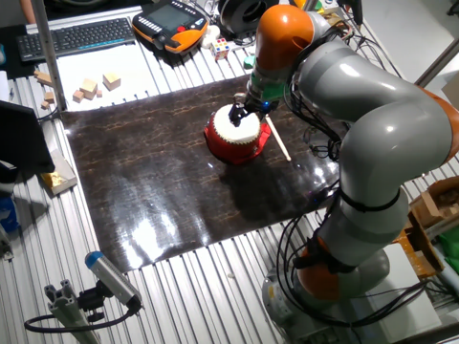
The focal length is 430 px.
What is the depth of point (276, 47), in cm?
96.8
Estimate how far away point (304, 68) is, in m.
0.88
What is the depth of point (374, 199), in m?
0.76
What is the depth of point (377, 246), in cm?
86.0
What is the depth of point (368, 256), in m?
0.88
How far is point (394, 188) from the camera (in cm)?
74.5
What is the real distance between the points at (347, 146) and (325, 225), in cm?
25.6
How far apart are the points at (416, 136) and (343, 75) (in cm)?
19.1
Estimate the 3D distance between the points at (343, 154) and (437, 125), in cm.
14.9
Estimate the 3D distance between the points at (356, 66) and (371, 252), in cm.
37.0
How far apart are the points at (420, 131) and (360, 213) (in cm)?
19.4
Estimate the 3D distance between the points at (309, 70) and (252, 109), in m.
0.38
